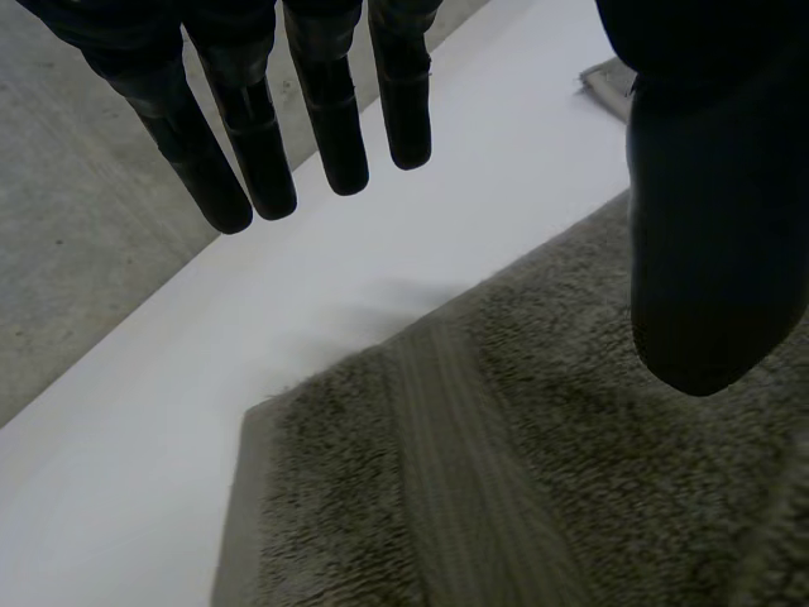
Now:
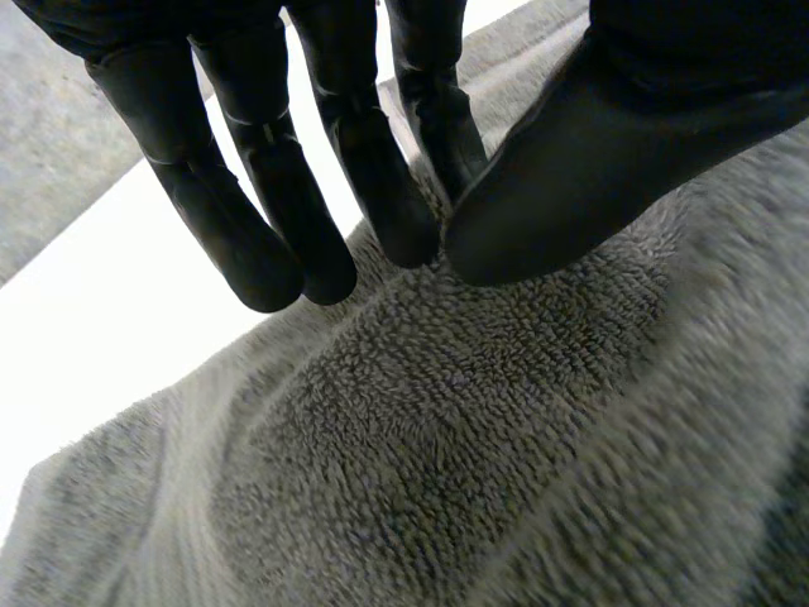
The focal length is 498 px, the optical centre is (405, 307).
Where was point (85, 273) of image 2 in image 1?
[277, 246]
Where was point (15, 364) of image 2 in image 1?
[224, 318]
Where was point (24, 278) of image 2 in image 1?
[215, 250]
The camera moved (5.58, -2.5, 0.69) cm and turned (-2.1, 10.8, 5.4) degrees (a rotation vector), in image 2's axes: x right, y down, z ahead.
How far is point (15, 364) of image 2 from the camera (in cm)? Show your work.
Match in image 1: (224, 318)
Lens distortion: small
Corrected for the turn = (224, 318) rotated by (2.1, -10.8, -5.4) degrees = (110, 323)
Disparity in x = 110 - 15 = 95 px
Pixels from centre = 110 - 405 = -295 px
Depth = (focal length × move right - pixels from centre × move ahead) / disparity = (498 × 5.58 - (-295) × 0.69) / 95 = (2778.84 - (-203.55)) / 95 = 2982.39 / 95 = 31.4 cm
